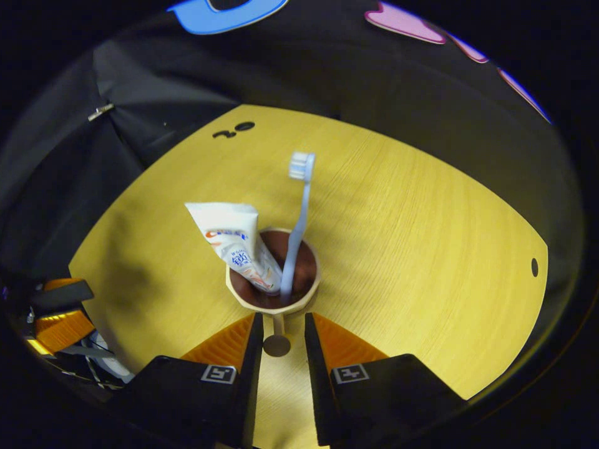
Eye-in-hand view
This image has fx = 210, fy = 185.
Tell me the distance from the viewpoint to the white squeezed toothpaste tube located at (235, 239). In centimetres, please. 11.6
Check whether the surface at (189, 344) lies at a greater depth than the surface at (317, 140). no
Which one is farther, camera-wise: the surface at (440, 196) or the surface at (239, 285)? surface at (440, 196)
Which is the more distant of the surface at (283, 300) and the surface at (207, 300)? surface at (207, 300)
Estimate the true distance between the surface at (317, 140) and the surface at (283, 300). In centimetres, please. 35.2
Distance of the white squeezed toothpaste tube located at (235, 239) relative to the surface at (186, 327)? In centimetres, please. 22.6
